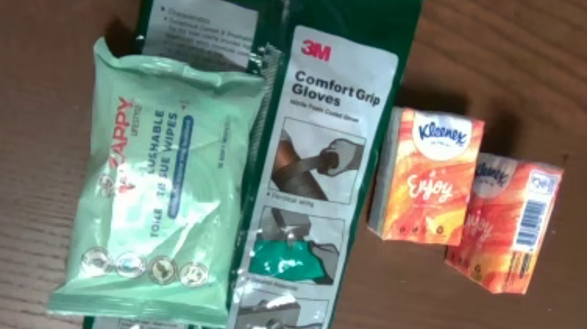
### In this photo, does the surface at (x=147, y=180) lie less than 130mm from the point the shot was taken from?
no

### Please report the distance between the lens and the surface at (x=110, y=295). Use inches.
9.7in

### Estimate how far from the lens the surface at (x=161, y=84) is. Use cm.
23.3cm

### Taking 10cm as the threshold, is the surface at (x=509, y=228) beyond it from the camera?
yes

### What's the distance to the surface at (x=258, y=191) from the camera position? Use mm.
264mm

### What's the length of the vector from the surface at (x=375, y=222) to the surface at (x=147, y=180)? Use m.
0.124m

